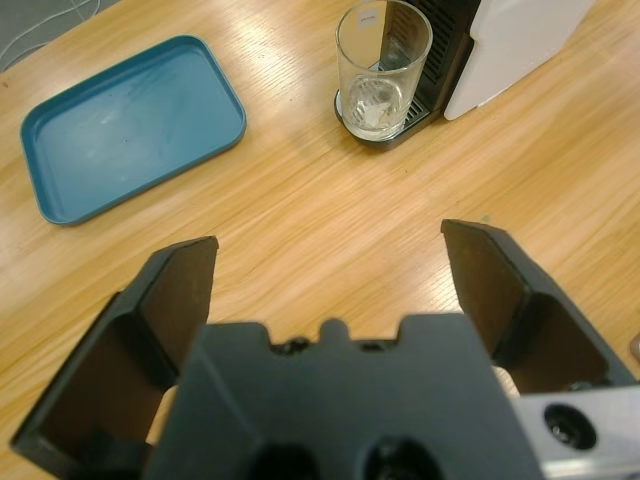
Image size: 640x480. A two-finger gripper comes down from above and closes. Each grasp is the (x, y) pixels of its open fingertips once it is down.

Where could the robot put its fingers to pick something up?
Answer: [[151, 170], [161, 193]]

